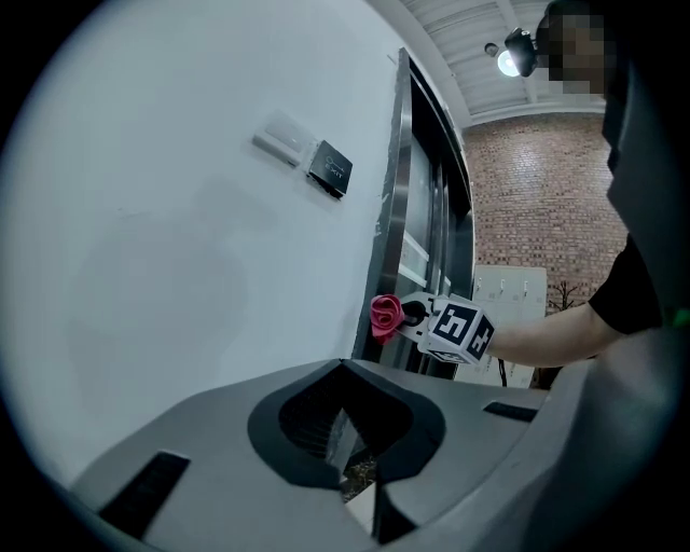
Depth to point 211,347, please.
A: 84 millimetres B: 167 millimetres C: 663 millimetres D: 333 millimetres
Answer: B: 167 millimetres
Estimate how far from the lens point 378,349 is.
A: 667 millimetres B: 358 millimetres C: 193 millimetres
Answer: B: 358 millimetres
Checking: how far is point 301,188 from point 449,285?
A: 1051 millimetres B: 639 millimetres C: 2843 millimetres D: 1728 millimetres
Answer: D: 1728 millimetres
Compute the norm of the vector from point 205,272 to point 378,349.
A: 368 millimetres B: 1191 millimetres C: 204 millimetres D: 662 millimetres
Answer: A: 368 millimetres
